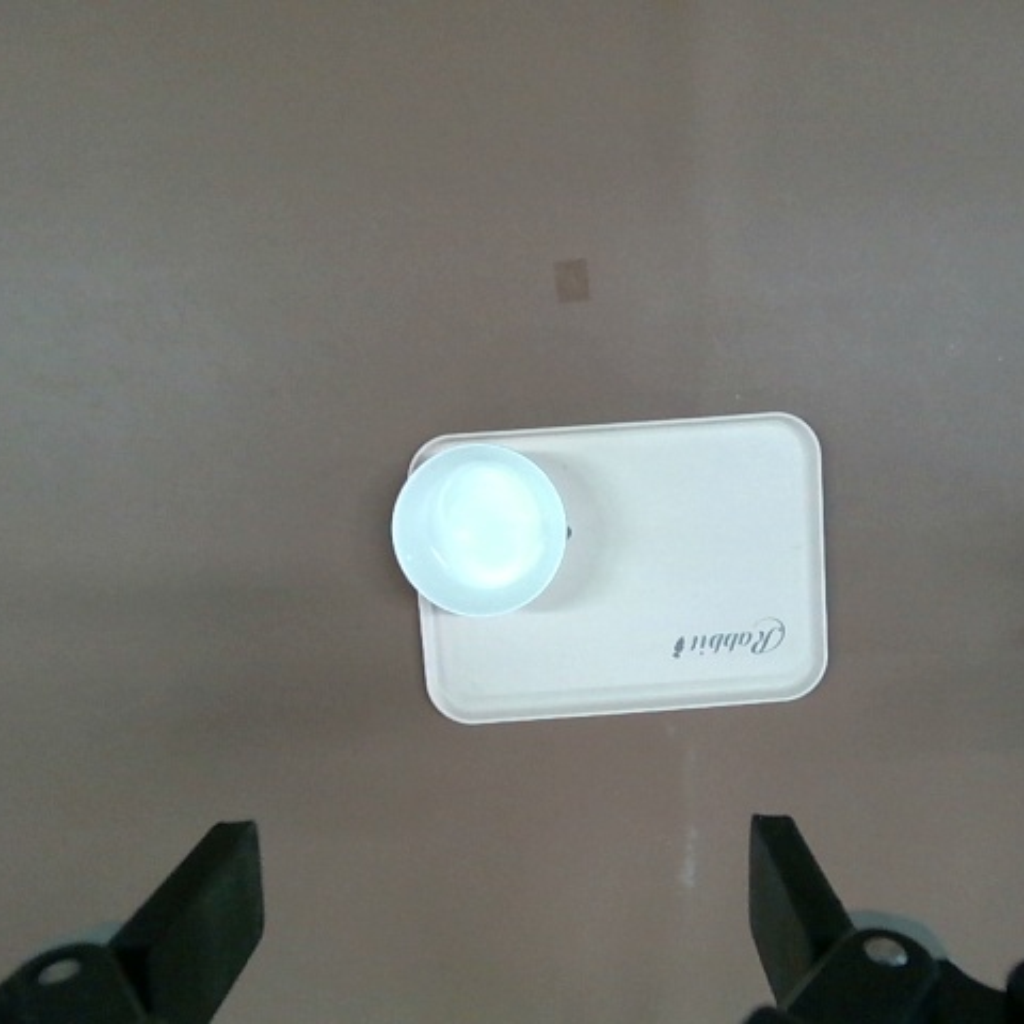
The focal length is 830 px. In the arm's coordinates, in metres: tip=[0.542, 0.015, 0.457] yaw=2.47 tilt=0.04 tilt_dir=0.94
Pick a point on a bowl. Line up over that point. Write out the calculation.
Bowl: pixel (481, 528)
Going straight down, the gripper lands at: (546, 532)
Offset right in the picture ~ -0.047 m
Offset up in the picture ~ 0.002 m
Picture right, in the arm's axes = (cos(yaw), sin(yaw)) = (cos(2.47), sin(2.47)) = (-0.783, 0.622)
Picture up, in the arm's axes = (-sin(yaw), cos(yaw)) = (-0.622, -0.783)
Move = offset right * picture right + offset up * picture up = -0.047 * (-0.783, 0.622) + 0.002 * (-0.622, -0.783) = (0.036, -0.031) m
Target = tip + move = (0.542, 0.015) + (0.036, -0.031) = (0.578, -0.016) m
Length of the move = sqrt(0.036**2 + (-0.031)**2) = 0.048 m
Lined up to begin with (within 0.02 m)? 0.048 >= 0.02, so no
